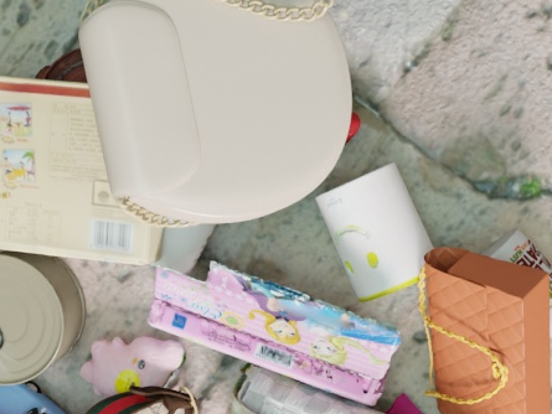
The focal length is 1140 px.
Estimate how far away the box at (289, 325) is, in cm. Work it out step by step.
Edge pixels: (154, 281), (389, 367)
True size: about 22.9 cm
Apparent size = sqrt((389 - 154)^2 + (367 - 281)^2) = 250 px
Distance = focal length * true size / apparent size = 1140 * 22.9 / 250 = 104.4 cm
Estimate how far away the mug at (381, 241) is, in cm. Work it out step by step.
Edge pixels: (355, 178), (404, 288)
True size: about 11.0 cm
Apparent size = sqrt((404 - 355)^2 + (288 - 178)^2) = 120 px
Distance = focal length * true size / apparent size = 1140 * 11.0 / 120 = 104.5 cm
